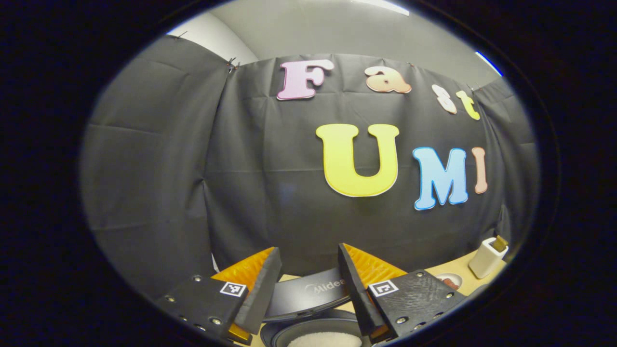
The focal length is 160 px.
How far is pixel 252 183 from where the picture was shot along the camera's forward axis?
593mm

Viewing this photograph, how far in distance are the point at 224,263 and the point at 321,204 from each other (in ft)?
2.057

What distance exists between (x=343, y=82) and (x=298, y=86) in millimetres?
227

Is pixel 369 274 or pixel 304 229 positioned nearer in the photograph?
pixel 369 274

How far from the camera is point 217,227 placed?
57.9 centimetres

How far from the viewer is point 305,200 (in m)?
0.579

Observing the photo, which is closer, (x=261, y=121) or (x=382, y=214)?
(x=382, y=214)

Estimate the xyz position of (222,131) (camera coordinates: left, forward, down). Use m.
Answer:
(0.410, 0.621, -0.240)

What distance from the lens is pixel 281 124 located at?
0.617 m

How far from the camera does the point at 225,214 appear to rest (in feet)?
1.922

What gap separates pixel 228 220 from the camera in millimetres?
585

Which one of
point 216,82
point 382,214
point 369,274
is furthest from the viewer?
point 216,82

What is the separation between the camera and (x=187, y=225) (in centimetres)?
46.2

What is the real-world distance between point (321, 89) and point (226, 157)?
56.0 centimetres

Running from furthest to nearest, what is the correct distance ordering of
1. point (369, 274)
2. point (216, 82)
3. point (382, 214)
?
1. point (216, 82)
2. point (382, 214)
3. point (369, 274)

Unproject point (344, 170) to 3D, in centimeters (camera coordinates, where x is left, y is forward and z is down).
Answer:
(-13.4, 56.7, -2.3)

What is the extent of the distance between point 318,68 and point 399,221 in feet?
3.081

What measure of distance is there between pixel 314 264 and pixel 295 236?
0.182m

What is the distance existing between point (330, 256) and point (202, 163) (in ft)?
2.418

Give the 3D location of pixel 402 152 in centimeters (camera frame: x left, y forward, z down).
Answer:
(-40.0, 56.1, -11.5)

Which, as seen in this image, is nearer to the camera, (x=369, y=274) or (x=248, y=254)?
(x=369, y=274)

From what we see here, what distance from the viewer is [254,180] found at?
59.4 cm

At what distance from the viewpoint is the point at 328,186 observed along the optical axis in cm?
57.5
